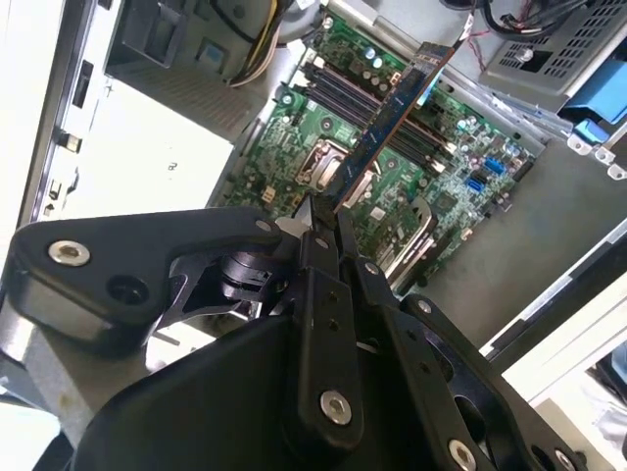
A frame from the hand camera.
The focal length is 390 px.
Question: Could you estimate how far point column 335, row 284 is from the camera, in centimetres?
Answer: ~9.8 centimetres

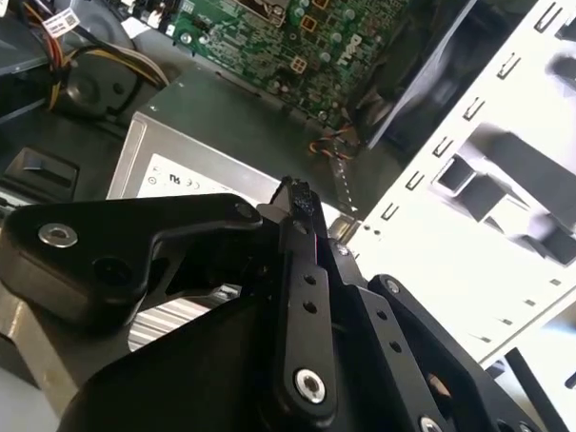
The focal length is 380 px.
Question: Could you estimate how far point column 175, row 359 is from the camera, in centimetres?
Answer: ~6.4 centimetres

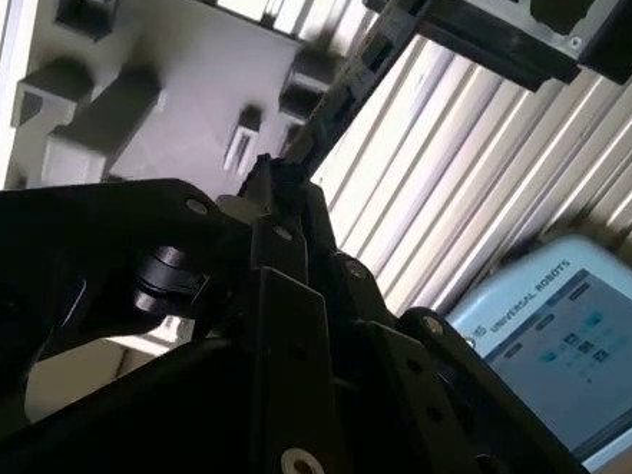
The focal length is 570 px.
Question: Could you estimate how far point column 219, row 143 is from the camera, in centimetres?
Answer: ~40.0 centimetres

